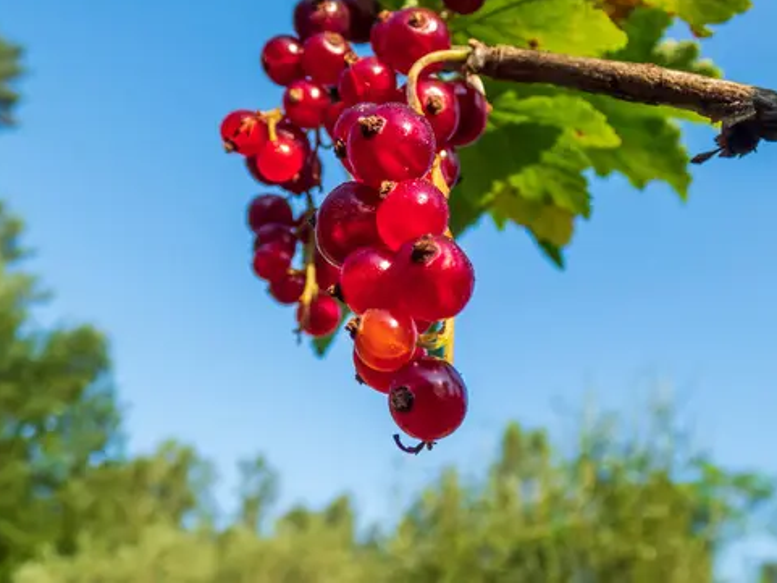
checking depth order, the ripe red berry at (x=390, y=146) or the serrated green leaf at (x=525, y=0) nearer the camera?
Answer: ripe red berry
